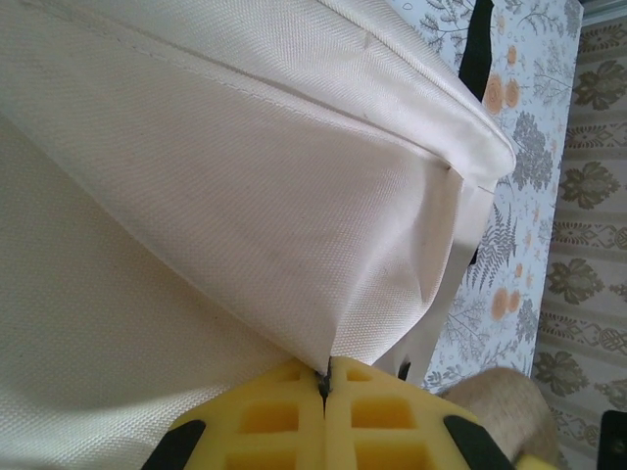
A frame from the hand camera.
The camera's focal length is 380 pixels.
Input: distance point (607, 239) and point (590, 99)
(A) 20 centimetres
(B) 12 centimetres
(C) 35 centimetres
Output: A
Input: Depth estimate for point (573, 86), please.
(A) 110 centimetres
(B) 56 centimetres
Output: B
Input: depth check: point (501, 45) vs point (427, 20), which is farther
(A) point (501, 45)
(B) point (427, 20)
Output: A
Input: how about point (541, 369), is it farther than 100 centimetres from the camera
(A) No
(B) Yes
Output: A
Input: Determine the additional camera distance of point (607, 239) over point (464, 364).
(A) 17 centimetres
(B) 27 centimetres
(C) 11 centimetres
Output: C
